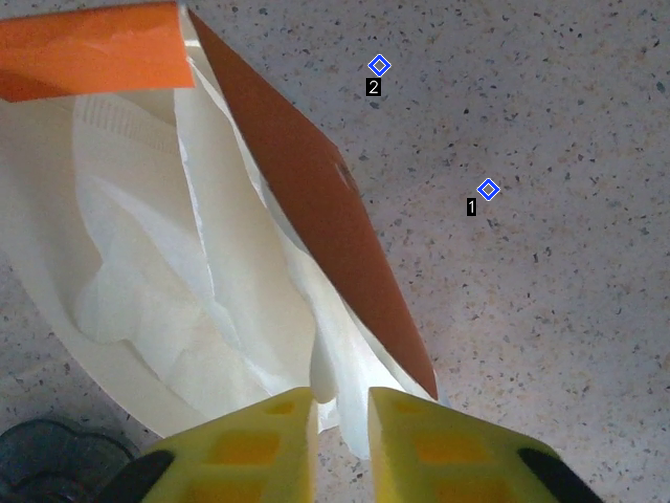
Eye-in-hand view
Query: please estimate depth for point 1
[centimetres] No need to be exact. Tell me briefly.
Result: Point 1 sits 19 cm from the camera.
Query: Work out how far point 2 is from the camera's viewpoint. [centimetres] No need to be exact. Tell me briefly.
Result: Looking through the camera, point 2 is about 20 cm away.
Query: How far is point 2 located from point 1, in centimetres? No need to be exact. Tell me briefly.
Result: Point 1 lies at a distance from point 2 of about 8 cm.
